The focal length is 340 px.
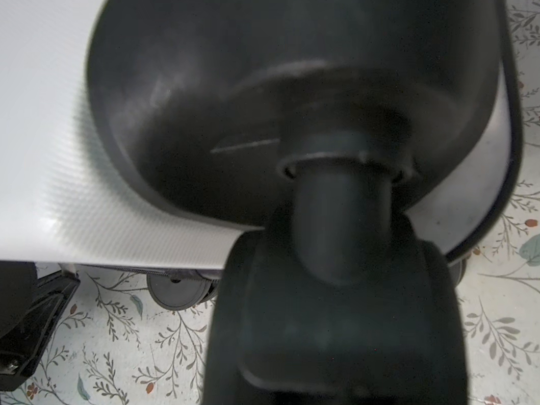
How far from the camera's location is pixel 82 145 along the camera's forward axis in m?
0.08

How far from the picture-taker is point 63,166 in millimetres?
82

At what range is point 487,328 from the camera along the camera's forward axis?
0.24 metres

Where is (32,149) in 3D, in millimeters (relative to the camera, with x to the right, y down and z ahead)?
(-51, -12, 87)

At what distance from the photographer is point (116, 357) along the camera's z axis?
0.41 m

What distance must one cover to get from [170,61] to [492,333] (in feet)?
0.91

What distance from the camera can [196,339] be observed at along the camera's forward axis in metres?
0.36

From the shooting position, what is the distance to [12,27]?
0.328ft

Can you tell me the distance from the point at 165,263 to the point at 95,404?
389 millimetres

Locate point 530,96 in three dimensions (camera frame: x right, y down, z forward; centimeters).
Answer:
(20.5, -7.8, 23.2)

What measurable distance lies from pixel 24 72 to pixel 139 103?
4.8 centimetres

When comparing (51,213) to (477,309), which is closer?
(51,213)

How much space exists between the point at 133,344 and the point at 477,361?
0.33m

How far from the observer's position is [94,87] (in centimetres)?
7.2

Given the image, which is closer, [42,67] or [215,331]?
[215,331]

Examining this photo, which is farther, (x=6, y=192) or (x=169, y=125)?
(x=6, y=192)

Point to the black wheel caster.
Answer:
(338, 296)

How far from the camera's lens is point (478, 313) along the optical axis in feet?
0.79
